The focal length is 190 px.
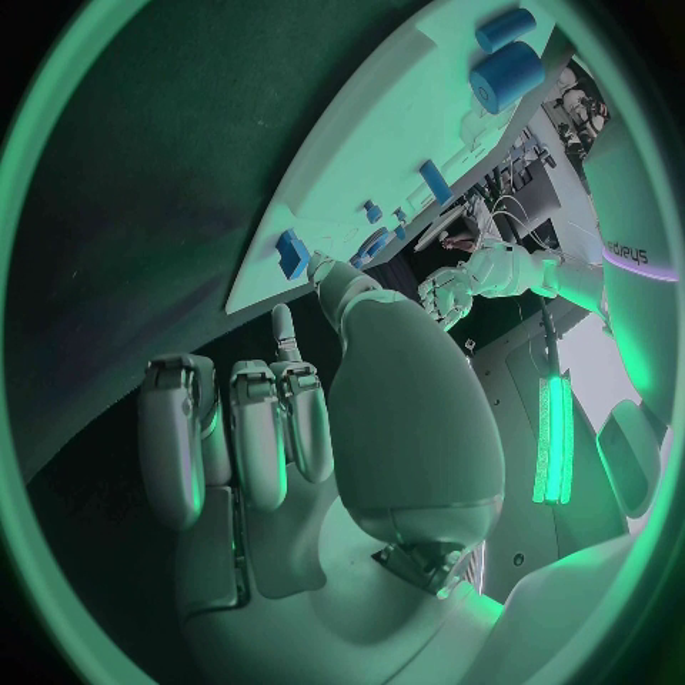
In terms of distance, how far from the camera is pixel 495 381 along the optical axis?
176.1cm

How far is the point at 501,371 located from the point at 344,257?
247.5 centimetres

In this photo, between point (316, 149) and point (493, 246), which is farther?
point (493, 246)

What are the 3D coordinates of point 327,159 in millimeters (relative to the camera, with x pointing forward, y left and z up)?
(80, 5, 74)

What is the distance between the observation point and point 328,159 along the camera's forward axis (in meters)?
0.080

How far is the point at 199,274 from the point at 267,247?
54 mm

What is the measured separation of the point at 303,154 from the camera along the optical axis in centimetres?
8.3

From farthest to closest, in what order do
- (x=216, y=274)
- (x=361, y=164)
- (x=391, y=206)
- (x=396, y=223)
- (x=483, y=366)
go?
(x=483, y=366)
(x=396, y=223)
(x=391, y=206)
(x=216, y=274)
(x=361, y=164)

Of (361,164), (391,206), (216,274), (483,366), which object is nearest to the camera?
(361,164)

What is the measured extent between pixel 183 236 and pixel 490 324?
3.239 m

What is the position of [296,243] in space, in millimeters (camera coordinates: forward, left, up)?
(132, 30, 58)

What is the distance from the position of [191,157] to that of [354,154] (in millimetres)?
79

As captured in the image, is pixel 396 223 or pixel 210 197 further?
pixel 396 223

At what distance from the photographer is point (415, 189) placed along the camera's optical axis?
0.718ft

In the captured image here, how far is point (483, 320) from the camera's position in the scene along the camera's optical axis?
2.364m

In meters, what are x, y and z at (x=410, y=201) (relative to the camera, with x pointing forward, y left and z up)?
(0.236, -0.105, 0.161)

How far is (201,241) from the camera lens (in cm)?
9.2

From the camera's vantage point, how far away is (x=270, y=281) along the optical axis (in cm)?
19.4

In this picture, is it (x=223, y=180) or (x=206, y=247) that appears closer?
(x=223, y=180)

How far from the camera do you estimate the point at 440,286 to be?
1.307 ft

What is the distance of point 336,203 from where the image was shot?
4.71 inches

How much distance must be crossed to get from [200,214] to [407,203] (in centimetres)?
25.7

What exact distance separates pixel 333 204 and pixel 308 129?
46 millimetres
